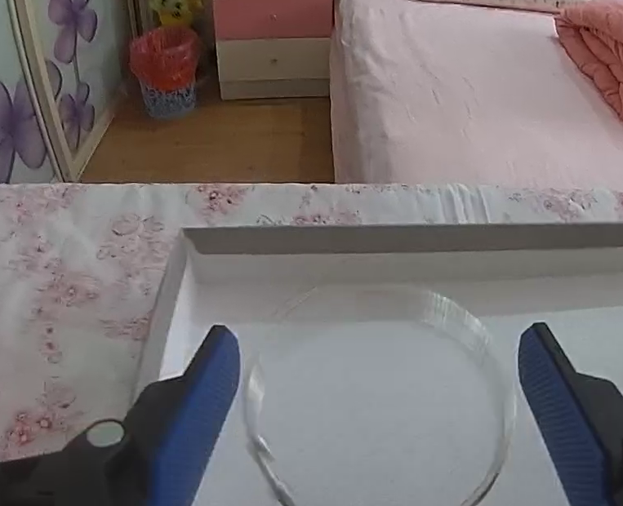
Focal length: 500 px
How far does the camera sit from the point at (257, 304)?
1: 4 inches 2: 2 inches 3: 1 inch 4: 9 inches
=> 4
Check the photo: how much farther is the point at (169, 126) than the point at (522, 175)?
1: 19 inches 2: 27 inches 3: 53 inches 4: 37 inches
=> 4
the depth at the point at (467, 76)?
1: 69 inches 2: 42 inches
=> 2
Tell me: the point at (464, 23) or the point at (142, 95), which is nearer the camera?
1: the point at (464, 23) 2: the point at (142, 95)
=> 1
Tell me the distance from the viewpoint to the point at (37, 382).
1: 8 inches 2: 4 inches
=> 1
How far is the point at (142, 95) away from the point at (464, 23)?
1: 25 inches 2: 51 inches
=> 2
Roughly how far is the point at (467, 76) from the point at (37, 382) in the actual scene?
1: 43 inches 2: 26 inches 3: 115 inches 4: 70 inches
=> 1
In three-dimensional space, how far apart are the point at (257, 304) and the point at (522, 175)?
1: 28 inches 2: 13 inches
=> 1
